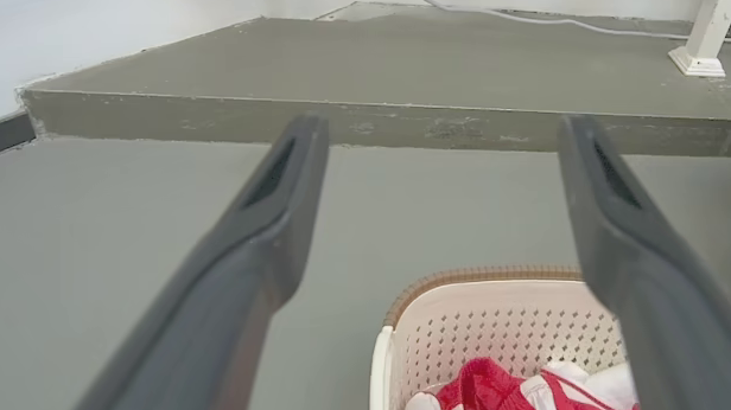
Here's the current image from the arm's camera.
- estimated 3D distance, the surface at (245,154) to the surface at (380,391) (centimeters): 47.7
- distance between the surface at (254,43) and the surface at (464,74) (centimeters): 33.1
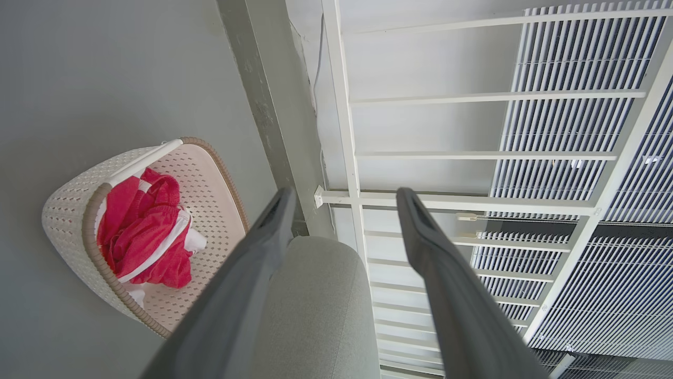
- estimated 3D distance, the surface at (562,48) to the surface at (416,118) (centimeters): 45.4
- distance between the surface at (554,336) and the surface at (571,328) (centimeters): 9.8
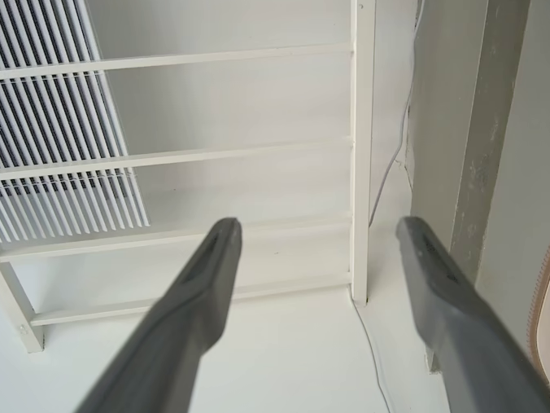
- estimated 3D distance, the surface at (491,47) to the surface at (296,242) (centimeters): 67.3
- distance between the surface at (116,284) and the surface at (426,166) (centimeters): 84.0
